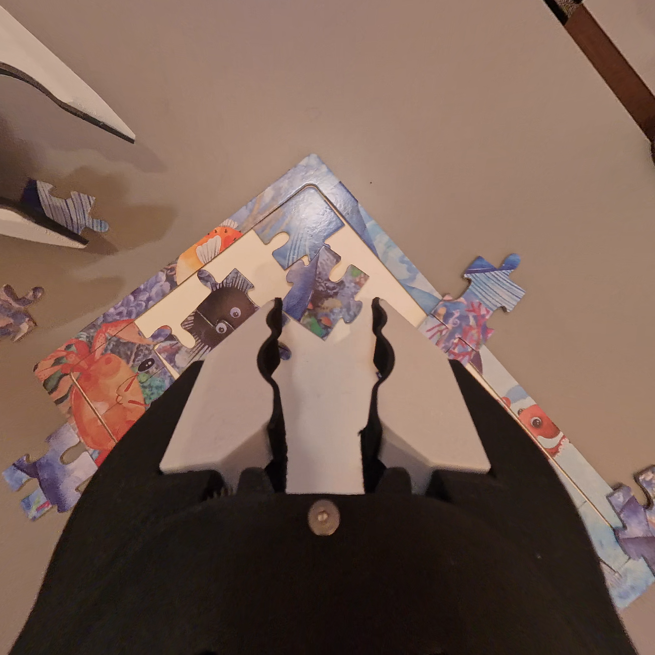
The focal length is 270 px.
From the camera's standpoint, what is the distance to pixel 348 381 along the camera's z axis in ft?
0.53

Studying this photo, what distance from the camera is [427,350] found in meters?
0.10

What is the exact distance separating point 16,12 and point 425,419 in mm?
365

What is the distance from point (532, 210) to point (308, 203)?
137 mm

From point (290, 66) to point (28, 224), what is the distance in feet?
0.59

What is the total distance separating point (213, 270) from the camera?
0.17 m

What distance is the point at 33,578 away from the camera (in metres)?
0.15

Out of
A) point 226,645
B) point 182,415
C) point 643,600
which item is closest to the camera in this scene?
point 226,645

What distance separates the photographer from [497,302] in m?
0.16

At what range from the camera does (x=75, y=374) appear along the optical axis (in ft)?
0.54

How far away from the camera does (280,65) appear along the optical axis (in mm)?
183

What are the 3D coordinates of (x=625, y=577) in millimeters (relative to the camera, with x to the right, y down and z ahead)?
(157, 132, 145)

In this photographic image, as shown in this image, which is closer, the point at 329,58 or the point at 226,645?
the point at 226,645

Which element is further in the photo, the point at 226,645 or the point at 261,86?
the point at 261,86

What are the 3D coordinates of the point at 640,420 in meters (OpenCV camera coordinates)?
(0.174, 0.052, 0.153)

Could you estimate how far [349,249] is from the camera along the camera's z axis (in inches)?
6.64

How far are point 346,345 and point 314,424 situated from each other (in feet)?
0.16

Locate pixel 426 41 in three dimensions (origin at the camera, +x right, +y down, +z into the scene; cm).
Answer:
(6.5, -18.9, 18.1)

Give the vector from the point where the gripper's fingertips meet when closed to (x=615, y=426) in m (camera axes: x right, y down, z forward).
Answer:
(0.160, 0.070, 0.000)

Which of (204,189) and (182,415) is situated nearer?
(182,415)

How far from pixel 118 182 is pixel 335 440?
21.2 centimetres

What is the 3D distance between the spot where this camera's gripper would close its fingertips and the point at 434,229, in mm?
80

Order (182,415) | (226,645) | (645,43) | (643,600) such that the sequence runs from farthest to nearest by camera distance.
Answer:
(645,43) > (643,600) > (182,415) > (226,645)

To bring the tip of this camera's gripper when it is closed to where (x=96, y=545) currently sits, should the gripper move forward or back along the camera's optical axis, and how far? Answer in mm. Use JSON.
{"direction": "back", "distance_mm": 104}

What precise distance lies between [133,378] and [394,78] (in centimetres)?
25.0

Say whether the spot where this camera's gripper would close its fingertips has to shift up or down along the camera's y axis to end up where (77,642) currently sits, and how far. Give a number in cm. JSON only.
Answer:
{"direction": "down", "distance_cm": 5.7}

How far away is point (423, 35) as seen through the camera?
181 millimetres
